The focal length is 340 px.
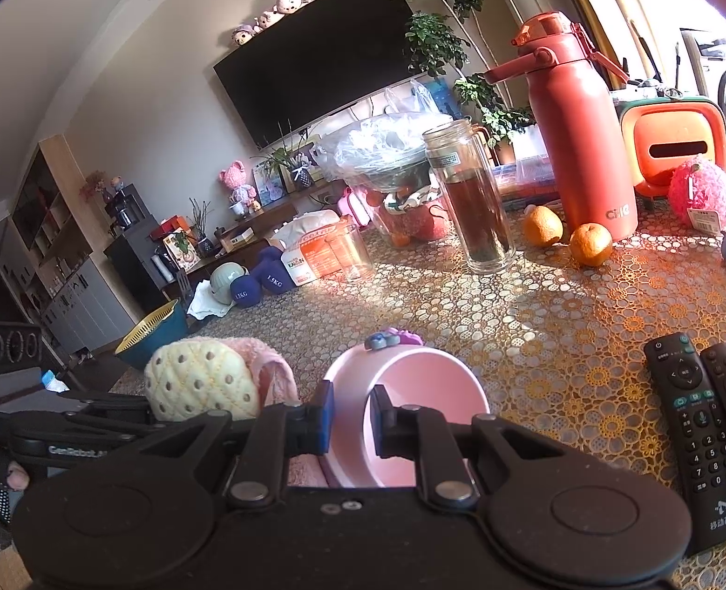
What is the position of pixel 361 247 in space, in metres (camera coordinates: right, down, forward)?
(-0.003, -0.081, 0.589)

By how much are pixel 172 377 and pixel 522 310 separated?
30.6 centimetres

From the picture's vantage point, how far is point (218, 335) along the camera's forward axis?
2.045ft

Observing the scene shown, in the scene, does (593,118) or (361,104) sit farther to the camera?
(361,104)

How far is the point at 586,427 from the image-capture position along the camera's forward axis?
0.614ft

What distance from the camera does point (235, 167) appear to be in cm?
212.7

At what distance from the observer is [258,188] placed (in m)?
2.220

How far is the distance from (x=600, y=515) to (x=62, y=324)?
517.9 centimetres

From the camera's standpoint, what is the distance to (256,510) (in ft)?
0.163

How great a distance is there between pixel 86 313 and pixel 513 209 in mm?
4185

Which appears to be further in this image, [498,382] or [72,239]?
[72,239]

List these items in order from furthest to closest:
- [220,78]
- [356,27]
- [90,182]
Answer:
[90,182] → [220,78] → [356,27]

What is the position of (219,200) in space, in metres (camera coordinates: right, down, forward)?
(-1.055, -0.706, 2.355)

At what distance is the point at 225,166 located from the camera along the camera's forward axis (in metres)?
2.201

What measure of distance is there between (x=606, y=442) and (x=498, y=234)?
0.263 m

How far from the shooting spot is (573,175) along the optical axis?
1.057ft

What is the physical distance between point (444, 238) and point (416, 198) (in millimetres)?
83

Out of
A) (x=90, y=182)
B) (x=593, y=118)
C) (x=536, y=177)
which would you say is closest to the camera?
(x=593, y=118)

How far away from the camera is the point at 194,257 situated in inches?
97.73

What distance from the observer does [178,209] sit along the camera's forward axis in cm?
247.2

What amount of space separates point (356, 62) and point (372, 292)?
1663 millimetres

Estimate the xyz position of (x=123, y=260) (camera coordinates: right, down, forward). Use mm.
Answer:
(-2028, -320, 2429)
